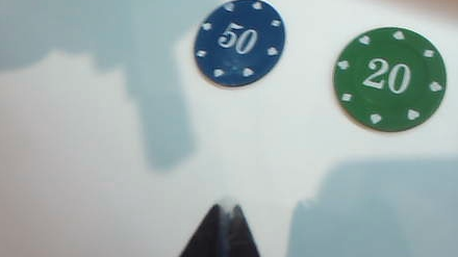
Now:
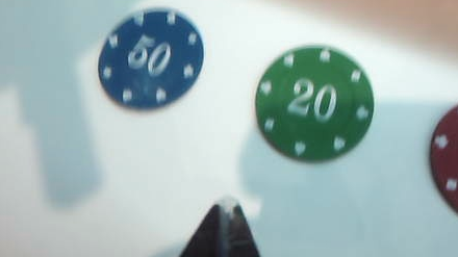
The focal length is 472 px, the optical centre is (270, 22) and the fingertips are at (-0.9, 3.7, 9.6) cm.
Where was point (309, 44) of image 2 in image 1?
[383, 27]
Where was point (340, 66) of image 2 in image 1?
[413, 45]
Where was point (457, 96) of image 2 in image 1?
out of view
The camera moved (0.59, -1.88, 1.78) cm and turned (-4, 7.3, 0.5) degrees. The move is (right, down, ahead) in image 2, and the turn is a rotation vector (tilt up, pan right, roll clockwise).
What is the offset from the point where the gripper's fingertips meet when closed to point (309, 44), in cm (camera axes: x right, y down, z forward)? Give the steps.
Same point in image 1: (383, 27)
Lens distortion: small
Without the rotation = (383, 27) rotated by (4, -7.3, -0.5) degrees = (321, -6)
Parallax in y = -6 - 44 = -50 px
Pixels from centre = -6 - 22 = -28 px
Depth = (focal length * move down - pixels from centre * move ahead) / parallax = (472 * (-1.88) - (-28) * 1.78) / (-50) = (-887.36 - (-49.84)) / (-50) = -837.52 / (-50) = 16.8 cm
Right of the camera = (x - centre x) * depth / focal length = (309 - 270) * 16.8 / 472 = 1.4 cm
Down from the camera = (y - centre y) * depth / focal length = (44 - 22) * 16.8 / 472 = 0.8 cm
Offset = (right, down, depth) - fingertips = (1.4, 0.8, 16.8) - (-0.9, 3.7, 9.6) = (2.3, -2.9, 7.2) cm
Between the fingers? no
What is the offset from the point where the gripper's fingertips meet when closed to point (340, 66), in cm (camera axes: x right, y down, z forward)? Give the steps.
Same point in image 1: (413, 45)
Lens distortion: small
Without the rotation = (413, 45) rotated by (4, -7.3, -0.5) degrees = (349, 11)
Parallax in y = 11 - 66 = -55 px
Pixels from centre = 11 - 22 = -11 px
Depth = (focal length * move down - pixels from centre * move ahead) / parallax = (472 * (-1.88) - (-11) * 1.78) / (-55) = (-887.36 - (-19.58)) / (-55) = -867.78 / (-55) = 15.8 cm
Right of the camera = (x - centre x) * depth / focal length = (340 - 270) * 15.8 / 472 = 2.3 cm
Down from the camera = (y - centre y) * depth / focal length = (66 - 22) * 15.8 / 472 = 1.5 cm
Offset = (right, down, depth) - fingertips = (2.3, 1.5, 15.8) - (-0.9, 3.7, 9.6) = (3.2, -2.2, 6.2) cm
Between the fingers? no
